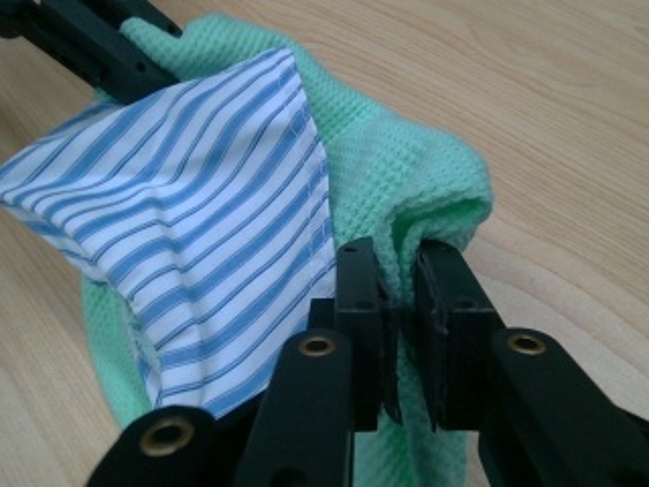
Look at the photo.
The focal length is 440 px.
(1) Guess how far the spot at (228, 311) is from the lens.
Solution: That's 11.3 centimeters.
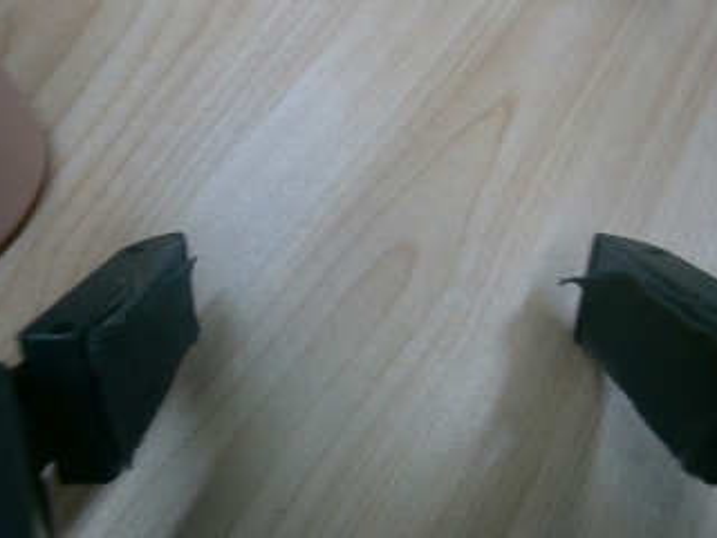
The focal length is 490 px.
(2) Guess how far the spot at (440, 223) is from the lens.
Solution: That's 11.0 centimeters.
